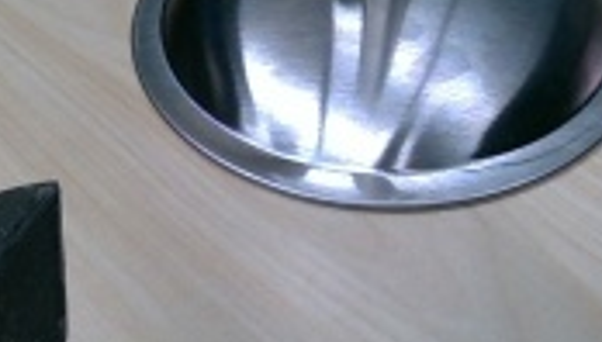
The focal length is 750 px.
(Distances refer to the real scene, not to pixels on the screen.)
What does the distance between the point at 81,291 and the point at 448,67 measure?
110 millimetres

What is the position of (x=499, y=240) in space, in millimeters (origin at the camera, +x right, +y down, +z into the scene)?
(45, 16, 175)

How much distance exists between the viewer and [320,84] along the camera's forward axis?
0.658 feet

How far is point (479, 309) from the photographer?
164 mm

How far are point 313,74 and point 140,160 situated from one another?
0.168 ft

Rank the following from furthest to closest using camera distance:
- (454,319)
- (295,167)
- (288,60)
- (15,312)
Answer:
(288,60), (295,167), (454,319), (15,312)

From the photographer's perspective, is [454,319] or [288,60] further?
[288,60]

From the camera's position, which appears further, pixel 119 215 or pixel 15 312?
pixel 119 215

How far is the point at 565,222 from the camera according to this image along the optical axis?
17.8cm

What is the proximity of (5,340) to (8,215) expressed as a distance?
0.046ft

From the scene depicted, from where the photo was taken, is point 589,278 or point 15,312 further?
point 589,278

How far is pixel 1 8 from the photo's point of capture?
23.3 cm

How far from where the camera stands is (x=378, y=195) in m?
0.181

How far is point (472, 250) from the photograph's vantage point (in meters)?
0.173

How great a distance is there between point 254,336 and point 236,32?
9.2 cm

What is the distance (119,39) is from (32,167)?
5.2 centimetres

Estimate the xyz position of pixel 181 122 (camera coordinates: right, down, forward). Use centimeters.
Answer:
(-3.1, -1.3, 19.6)

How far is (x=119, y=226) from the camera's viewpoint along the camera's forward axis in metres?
0.179

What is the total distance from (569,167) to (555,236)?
0.072 ft

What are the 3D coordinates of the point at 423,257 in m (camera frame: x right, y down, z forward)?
(0.028, 0.020, 0.173)

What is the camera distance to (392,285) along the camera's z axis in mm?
168

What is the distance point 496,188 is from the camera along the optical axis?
7.14 inches

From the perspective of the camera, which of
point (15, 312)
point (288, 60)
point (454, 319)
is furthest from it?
point (288, 60)
